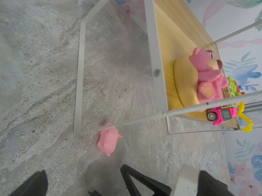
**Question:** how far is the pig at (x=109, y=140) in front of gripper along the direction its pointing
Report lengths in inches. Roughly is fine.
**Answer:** Approximately 6 in.

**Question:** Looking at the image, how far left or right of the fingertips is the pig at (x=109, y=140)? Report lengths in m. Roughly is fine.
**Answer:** 0.02 m to the left.

